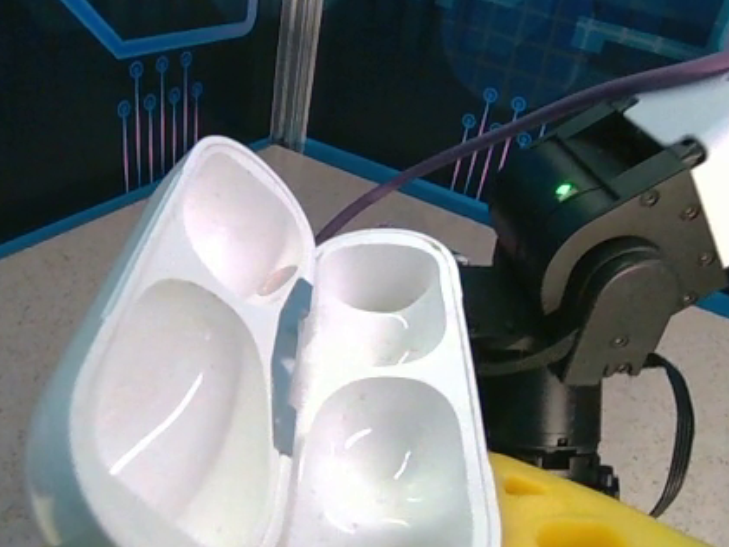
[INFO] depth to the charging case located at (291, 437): 7 centimetres
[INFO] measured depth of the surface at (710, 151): 22 centimetres
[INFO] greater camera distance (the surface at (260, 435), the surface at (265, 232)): the surface at (265, 232)
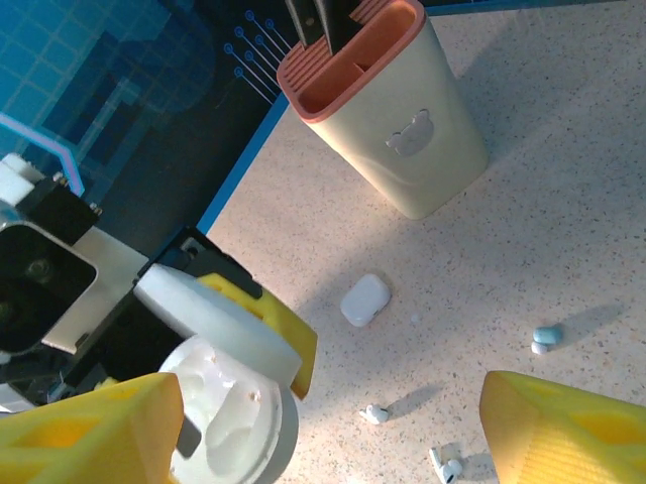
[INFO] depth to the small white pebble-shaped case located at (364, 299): 45 centimetres
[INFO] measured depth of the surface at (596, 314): 33 centimetres
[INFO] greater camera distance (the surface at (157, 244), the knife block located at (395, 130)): the surface at (157, 244)
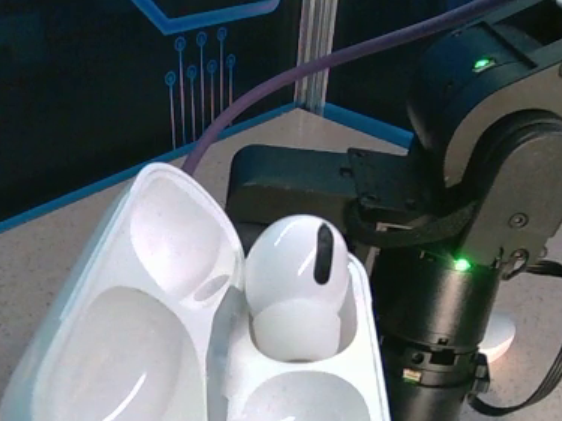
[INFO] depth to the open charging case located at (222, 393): 7 centimetres
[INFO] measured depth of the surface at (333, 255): 8 centimetres
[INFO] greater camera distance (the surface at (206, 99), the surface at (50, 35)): the surface at (206, 99)
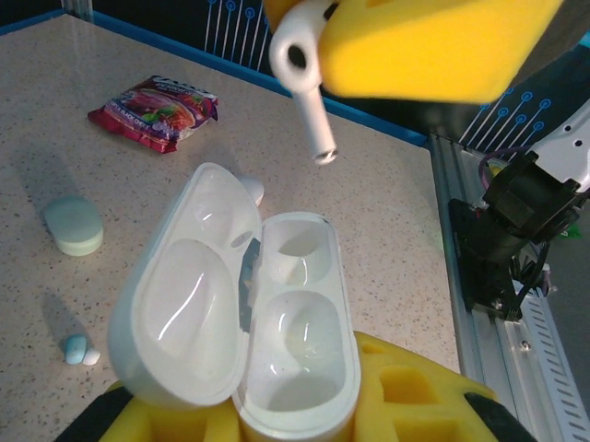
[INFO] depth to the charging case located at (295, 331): 7 centimetres
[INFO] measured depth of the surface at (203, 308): 6 centimetres
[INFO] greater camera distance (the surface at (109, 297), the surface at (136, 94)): the surface at (136, 94)
